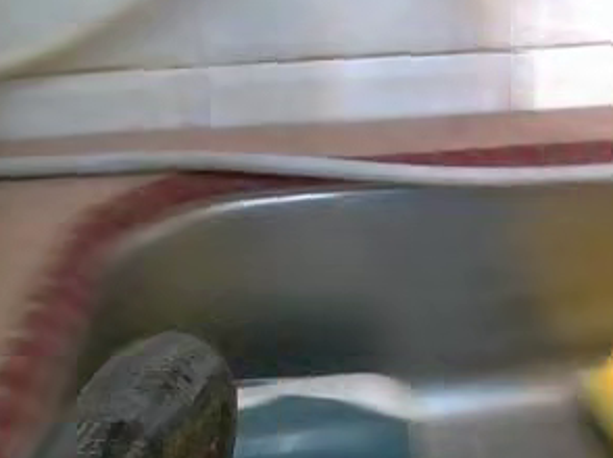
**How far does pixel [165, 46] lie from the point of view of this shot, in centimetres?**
48.8 cm.

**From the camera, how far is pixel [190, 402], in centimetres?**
8.6 cm.

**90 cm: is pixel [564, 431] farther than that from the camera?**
No.

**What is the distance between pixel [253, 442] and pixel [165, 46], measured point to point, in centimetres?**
23.1 cm.

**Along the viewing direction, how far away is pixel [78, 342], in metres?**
0.326 m.

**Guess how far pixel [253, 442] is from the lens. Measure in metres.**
0.377 m.

